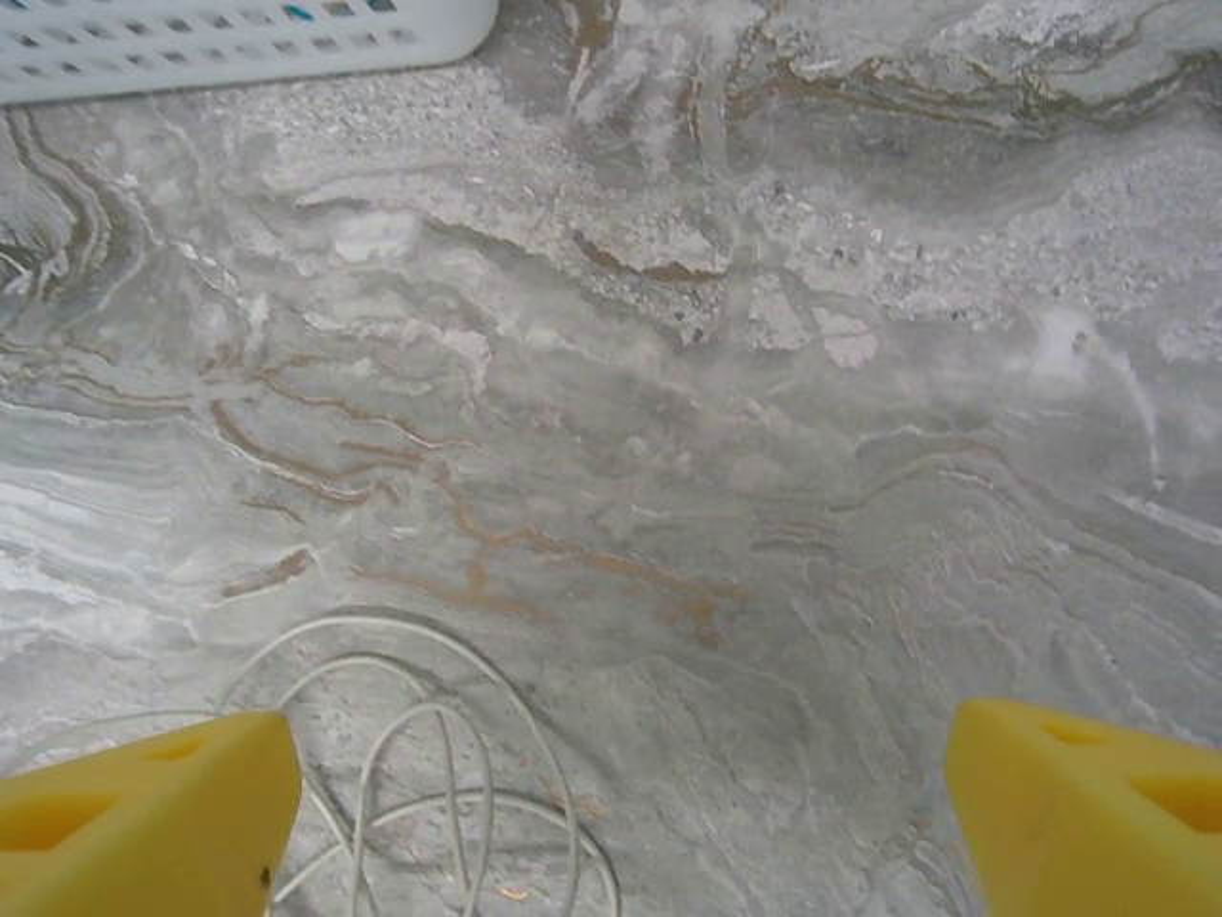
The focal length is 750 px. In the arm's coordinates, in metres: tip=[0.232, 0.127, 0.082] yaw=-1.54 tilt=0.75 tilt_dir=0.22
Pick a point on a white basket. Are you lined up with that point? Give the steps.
White basket: at (65, 48)
Where the gripper would land, going straight down: (677, 717)
Offset right in the image ≈ -0.145 m
Offset up in the image ≈ 0.164 m
Image right, in the arm's axes = (cos(yaw), sin(yaw)) = (cos(-1.54), sin(-1.54)) = (0.031, -1.000)
Image up, in the arm's axes = (-sin(yaw), cos(yaw)) = (1.000, 0.031)
Move = offset right · image right + offset up · image up = -0.145 · (0.031, -1.000) + 0.164 · (1.000, 0.031) = (0.160, 0.150) m
Target = tip + move = (0.232, 0.127) + (0.160, 0.150) = (0.392, 0.277) m
Length of the move = √(0.160² + 0.150²) = 0.219 m
Lined up (within 0.02 m)? 0.219 ≥ 0.02, so no
